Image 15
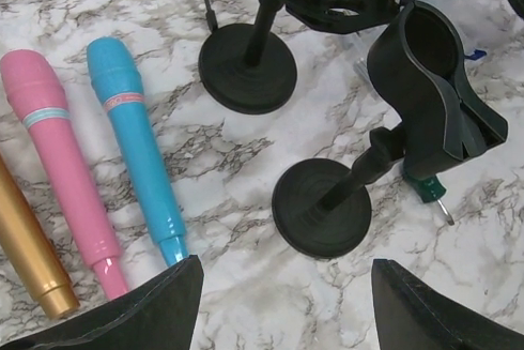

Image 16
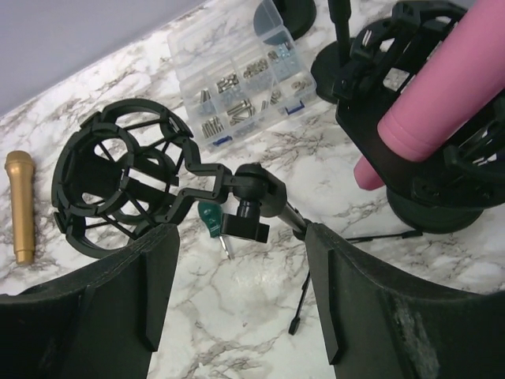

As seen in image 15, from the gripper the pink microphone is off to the left.
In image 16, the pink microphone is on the right.
